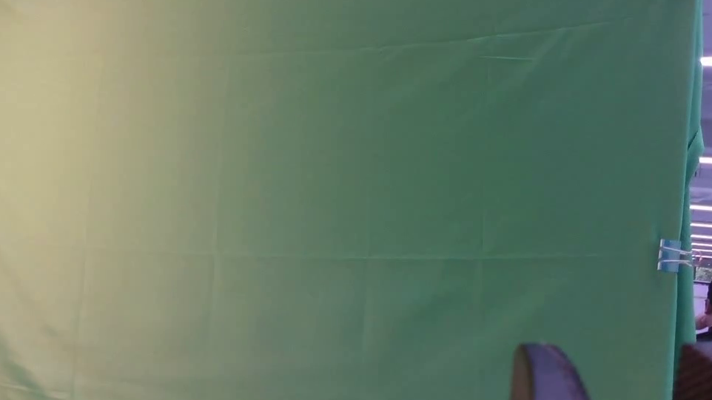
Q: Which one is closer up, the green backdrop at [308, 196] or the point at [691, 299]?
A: point at [691, 299]
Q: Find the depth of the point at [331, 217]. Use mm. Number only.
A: 809
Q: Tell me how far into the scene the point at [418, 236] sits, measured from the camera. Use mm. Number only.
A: 772
